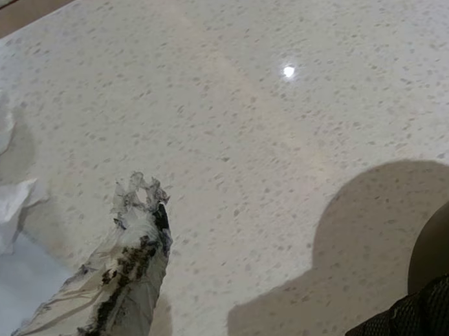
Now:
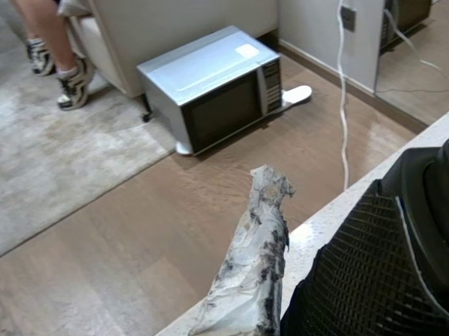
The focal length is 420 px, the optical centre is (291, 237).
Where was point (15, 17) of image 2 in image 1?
out of view
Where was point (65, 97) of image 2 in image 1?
out of view
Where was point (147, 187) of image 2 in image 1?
out of view
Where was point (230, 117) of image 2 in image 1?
out of view
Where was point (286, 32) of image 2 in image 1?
out of view
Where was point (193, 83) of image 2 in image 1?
out of view
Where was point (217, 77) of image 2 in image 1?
out of view
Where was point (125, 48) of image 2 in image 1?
out of view
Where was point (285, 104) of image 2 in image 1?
out of view
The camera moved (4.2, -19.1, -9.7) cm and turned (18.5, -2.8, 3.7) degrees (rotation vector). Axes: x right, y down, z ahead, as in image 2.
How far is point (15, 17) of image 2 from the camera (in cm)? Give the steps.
Match in image 1: out of view, so can't triangulate
Estimated depth ≈ 267.5 cm
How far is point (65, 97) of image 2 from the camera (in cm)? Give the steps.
Match in image 1: out of view, so can't triangulate
Estimated depth ≈ 208.1 cm
